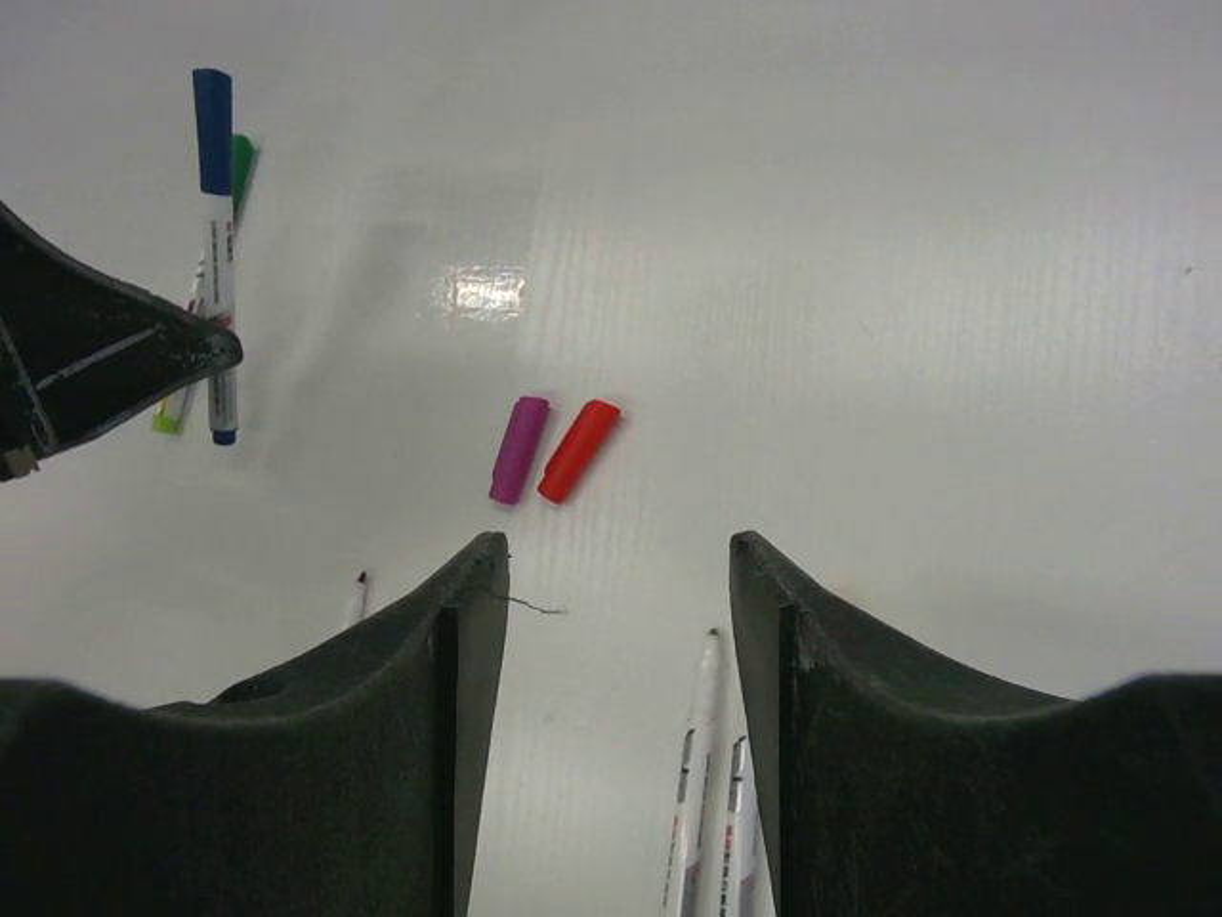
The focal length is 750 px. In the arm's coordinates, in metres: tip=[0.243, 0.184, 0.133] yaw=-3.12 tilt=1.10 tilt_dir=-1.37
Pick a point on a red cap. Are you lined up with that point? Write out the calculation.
Red cap: pixel (596, 421)
Where the gripper would land if it went straight down: (731, 571)
Gap right in the picture ≈ -0.046 m
Gap up in the picture ≈ 0.055 m
Picture right, in the arm's axes = (cos(yaw), sin(yaw)) = (cos(-3.12), sin(-3.12)) = (-1.000, -0.022)
Picture up, in the arm's axes = (-sin(yaw), cos(yaw)) = (0.022, -1.000)
Move = gap right · picture right + gap up · picture up = -0.046 · (-1.000, -0.022) + 0.055 · (0.022, -1.000) = (0.047, -0.054) m
New position = tip + move = (0.243, 0.184) + (0.047, -0.054) = (0.290, 0.130) m
Distance to move = √(0.047² + (-0.054)²) = 0.072 m
Lined up (within 0.02 m)? 0.072 ≥ 0.02, so no
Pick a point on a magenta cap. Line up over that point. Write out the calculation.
Magenta cap: pixel (527, 419)
Where the gripper would land if it went straight down: (731, 571)
Gap right in the picture ≈ -0.073 m
Gap up in the picture ≈ 0.058 m
Picture right, in the arm's axes = (cos(yaw), sin(yaw)) = (cos(-3.12), sin(-3.12)) = (-1.000, -0.022)
Picture up, in the arm's axes = (-sin(yaw), cos(yaw)) = (0.022, -1.000)
Move = gap right · picture right + gap up · picture up = -0.073 · (-1.000, -0.022) + 0.058 · (0.022, -1.000) = (0.074, -0.056) m
New position = tip + move = (0.243, 0.184) + (0.074, -0.056) = (0.317, 0.128) m
Distance to move = √(0.074² + (-0.056)²) = 0.093 m
Lined up before the move (within 0.02 m)? 0.093 ≥ 0.02, so no
